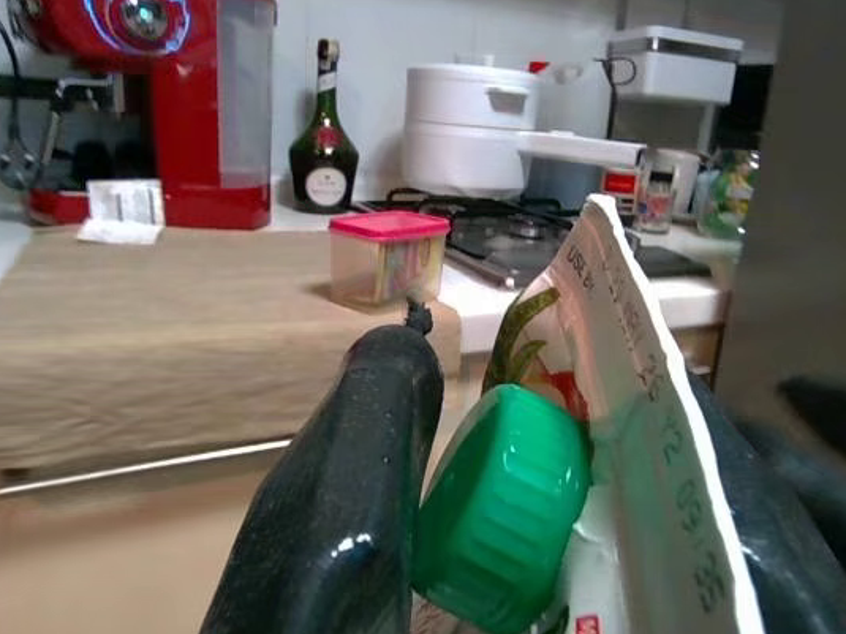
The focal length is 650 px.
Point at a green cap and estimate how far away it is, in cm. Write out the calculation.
Location: (500, 506)
Edge pixels: (459, 619), (549, 402)
Size in the image = √((549 − 459)² + (619 − 402)²) = 235 px
Physical size ≈ 3.1 cm
Depth = focal length × physical size ÷ size in the image = 650 × 3.1 ÷ 235 = 8.6 cm
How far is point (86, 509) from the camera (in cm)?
44.0
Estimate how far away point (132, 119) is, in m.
0.81
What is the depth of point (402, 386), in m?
0.08
